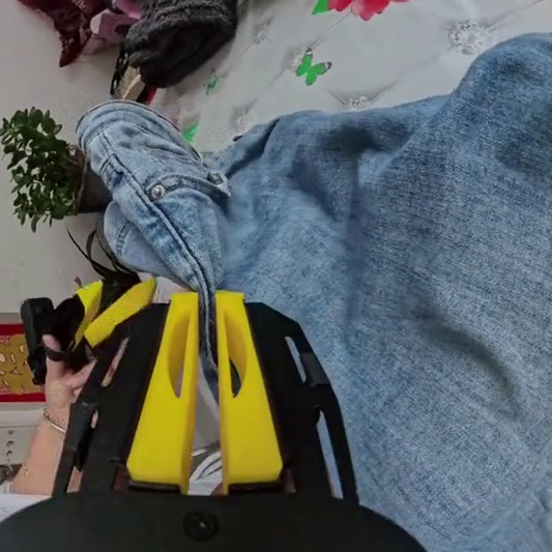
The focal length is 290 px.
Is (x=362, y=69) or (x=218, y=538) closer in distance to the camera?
(x=218, y=538)

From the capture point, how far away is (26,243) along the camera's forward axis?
3.272ft

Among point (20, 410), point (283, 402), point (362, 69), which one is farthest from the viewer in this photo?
point (20, 410)

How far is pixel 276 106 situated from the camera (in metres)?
0.323

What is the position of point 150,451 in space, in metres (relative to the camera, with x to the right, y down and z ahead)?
(-0.027, 0.041, 0.055)

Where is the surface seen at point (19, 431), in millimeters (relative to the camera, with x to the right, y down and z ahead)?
(-1690, 1069, 1258)

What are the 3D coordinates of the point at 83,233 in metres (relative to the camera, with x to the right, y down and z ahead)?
(-0.829, -0.206, 1.079)

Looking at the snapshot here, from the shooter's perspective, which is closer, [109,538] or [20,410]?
[109,538]

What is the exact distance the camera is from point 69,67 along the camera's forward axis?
2.844 ft

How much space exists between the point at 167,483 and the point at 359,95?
296 millimetres

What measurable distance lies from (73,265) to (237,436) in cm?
141.7

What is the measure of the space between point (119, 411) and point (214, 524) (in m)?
0.039

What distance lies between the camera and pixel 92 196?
0.771 meters

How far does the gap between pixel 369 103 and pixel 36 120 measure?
87.1cm

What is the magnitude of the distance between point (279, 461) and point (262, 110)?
37.7 centimetres

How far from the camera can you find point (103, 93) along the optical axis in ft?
3.230

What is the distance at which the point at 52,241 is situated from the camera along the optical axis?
1057mm

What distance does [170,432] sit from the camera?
0.061 metres

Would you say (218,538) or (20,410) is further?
(20,410)

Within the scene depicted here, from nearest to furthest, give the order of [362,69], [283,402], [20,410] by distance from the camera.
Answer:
[283,402] < [362,69] < [20,410]

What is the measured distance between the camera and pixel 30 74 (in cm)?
77.0

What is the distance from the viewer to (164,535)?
36 mm

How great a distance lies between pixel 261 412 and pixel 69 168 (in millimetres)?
1007
